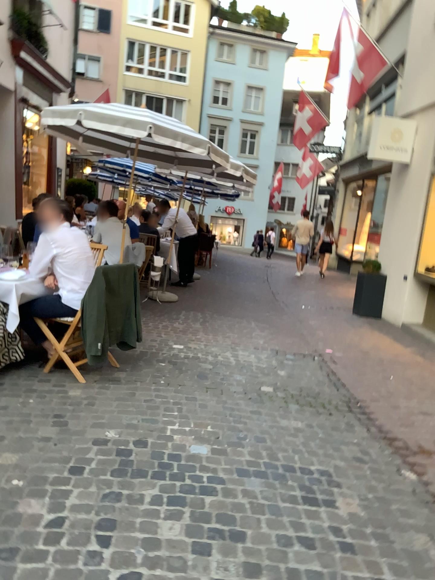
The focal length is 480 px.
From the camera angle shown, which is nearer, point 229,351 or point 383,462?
point 383,462

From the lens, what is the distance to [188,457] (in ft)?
8.73

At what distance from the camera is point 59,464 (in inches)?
96.3

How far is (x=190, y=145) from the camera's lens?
14.8 ft

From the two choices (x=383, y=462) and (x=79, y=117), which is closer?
(x=383, y=462)

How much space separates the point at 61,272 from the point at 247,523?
92.6 inches

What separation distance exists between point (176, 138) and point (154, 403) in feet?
7.91

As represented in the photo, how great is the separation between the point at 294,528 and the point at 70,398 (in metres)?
1.74

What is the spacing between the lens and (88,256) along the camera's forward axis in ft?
12.6

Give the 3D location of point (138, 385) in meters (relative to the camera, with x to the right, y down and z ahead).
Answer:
(-0.59, 0.76, 3.62)

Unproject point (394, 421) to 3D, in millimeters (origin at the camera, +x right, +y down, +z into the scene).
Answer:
(1337, 1037, 3645)

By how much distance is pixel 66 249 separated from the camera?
3729mm

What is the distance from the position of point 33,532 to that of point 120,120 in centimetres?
336

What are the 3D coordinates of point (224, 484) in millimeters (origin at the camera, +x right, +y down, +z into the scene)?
(39, 1020, 2455)

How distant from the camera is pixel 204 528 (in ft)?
6.88

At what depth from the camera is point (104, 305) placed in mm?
3676

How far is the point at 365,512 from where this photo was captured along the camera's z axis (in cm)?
242

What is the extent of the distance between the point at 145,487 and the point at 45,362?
1782mm

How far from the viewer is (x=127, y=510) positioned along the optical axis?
215 cm

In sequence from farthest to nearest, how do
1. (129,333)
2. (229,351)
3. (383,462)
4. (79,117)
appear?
1. (229,351)
2. (79,117)
3. (129,333)
4. (383,462)

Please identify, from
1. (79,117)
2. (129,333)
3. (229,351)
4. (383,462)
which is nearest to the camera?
(383,462)

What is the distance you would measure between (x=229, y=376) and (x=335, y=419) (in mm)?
982

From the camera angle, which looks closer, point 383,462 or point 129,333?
point 383,462
